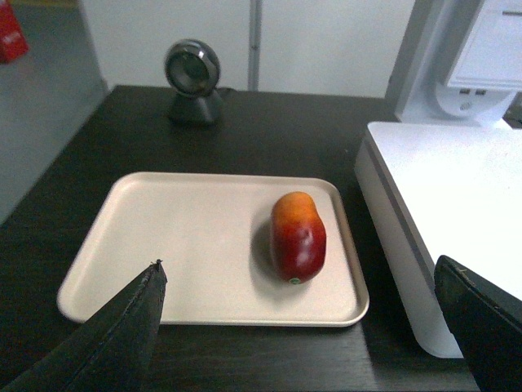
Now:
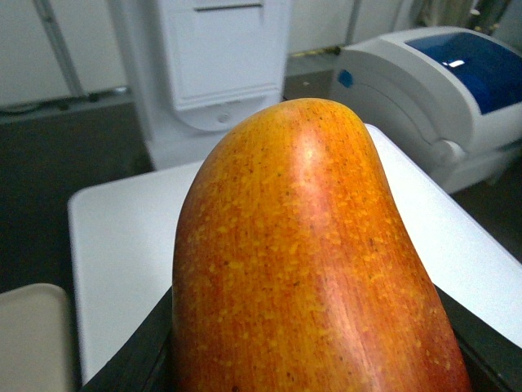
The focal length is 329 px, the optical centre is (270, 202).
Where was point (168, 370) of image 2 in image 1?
on the gripper
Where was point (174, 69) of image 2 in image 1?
[462, 54]
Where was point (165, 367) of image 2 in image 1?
on the gripper
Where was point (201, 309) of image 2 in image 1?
on the gripper
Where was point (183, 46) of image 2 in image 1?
[478, 39]
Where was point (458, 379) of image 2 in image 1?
on the gripper
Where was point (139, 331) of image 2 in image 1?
on the gripper
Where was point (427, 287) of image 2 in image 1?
on the gripper
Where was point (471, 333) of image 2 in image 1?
on the gripper
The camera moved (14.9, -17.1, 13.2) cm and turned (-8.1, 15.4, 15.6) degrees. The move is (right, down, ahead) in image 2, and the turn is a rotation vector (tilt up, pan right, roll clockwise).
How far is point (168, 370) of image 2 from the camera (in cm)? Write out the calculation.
Same point in image 1: it moves with the camera, so can't triangulate
Depth ≈ 6.6 cm
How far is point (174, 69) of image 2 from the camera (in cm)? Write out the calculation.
Same point in image 1: (462, 54)
Lens distortion: small
With the camera's turn undone = (462, 54) rotated by (8.1, -15.4, -15.6) degrees = (319, -23)
Disparity in x = 319 − 174 = 145 px
Pixels from centre = 319 − 270 = 49 px
Depth = (focal length × move right − pixels from centre × move ahead) / disparity = (329 × 14.9 − 49 × 13.2) / 145 = (4902.1 − 646.8) / 145 = 4255.3 / 145 = 29.3 cm
